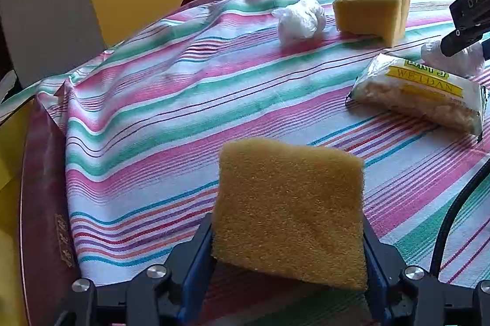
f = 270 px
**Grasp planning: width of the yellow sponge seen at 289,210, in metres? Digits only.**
0.055

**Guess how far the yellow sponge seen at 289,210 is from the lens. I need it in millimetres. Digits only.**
95

